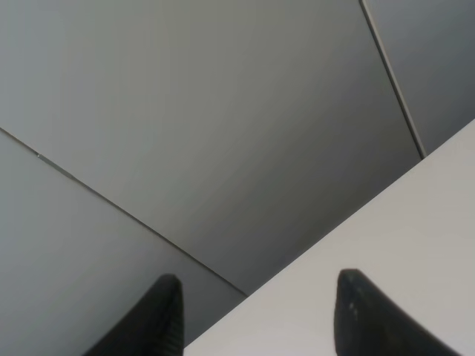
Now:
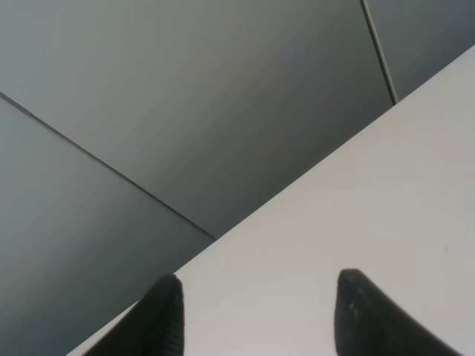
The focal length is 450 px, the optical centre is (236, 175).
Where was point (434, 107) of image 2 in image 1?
[463, 163]
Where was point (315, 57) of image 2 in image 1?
[341, 116]
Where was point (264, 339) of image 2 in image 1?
out of view
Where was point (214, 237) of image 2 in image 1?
[245, 294]
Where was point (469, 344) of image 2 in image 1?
out of view
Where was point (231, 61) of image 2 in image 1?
[260, 123]
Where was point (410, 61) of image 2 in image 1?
[436, 116]
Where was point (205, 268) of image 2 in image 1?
[239, 328]
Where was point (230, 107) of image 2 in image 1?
[260, 165]
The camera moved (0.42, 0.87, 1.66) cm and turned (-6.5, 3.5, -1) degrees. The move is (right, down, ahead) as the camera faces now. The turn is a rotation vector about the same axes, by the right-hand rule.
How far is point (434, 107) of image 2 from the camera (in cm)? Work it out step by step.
Same point in image 1: (463, 163)
Lens distortion: small
Corrected for the turn = (463, 163) rotated by (6.5, -3.5, 1) degrees = (432, 116)
Parallax in y = 116 − 107 = 9 px, too small to triangulate
Depth by eye ≈ 54.7 cm
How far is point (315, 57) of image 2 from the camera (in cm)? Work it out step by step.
Same point in image 1: (341, 116)
Lens distortion: small
Corrected for the turn = (341, 116) rotated by (6.5, -3.5, 1) degrees = (316, 66)
Parallax in y = 66 − 57 = 9 px, too small to triangulate
Depth by eye ≈ 65.5 cm
